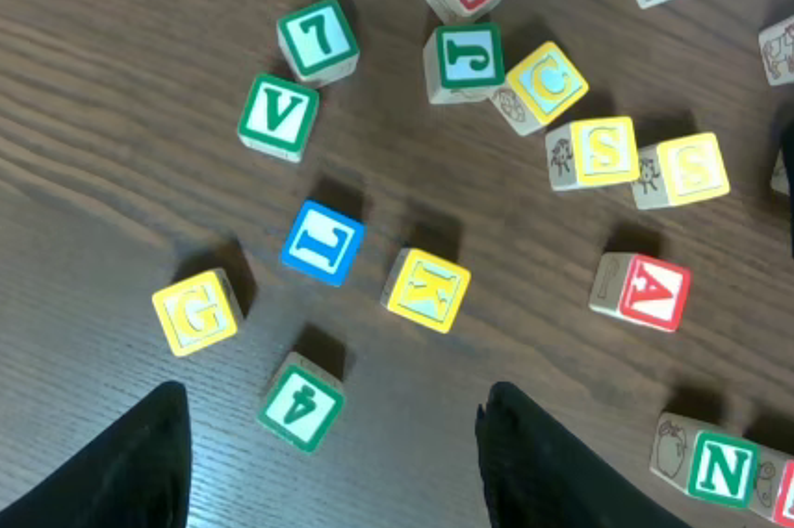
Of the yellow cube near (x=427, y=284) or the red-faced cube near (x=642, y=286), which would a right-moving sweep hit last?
The red-faced cube
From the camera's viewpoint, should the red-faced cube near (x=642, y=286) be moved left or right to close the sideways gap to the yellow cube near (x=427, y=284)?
Left
